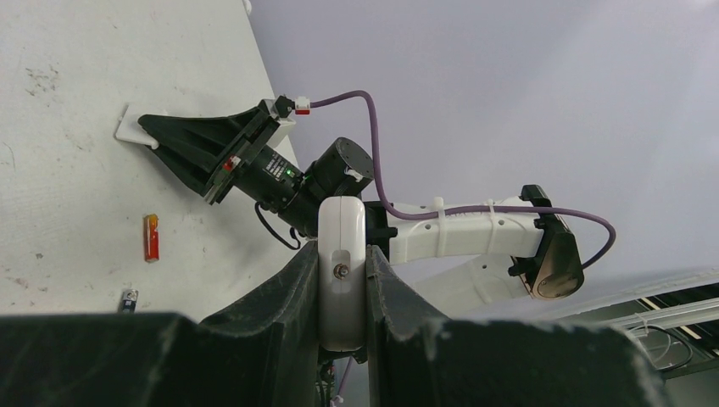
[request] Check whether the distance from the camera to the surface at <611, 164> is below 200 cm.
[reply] yes
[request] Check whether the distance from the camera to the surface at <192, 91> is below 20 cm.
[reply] no
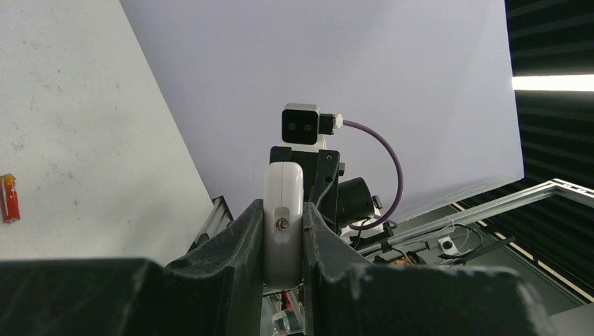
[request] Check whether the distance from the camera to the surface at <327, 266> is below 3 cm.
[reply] no
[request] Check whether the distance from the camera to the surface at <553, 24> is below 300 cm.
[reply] yes
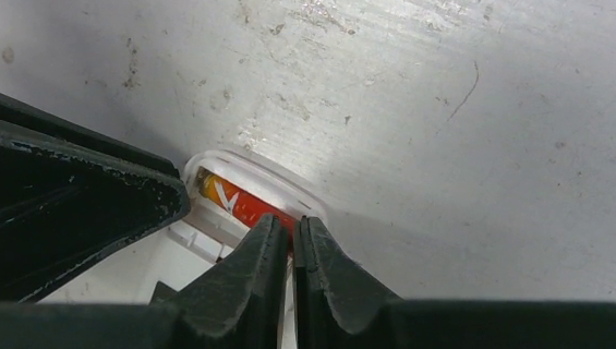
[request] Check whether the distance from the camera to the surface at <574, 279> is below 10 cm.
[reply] no
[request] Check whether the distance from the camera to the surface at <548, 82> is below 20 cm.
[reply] yes
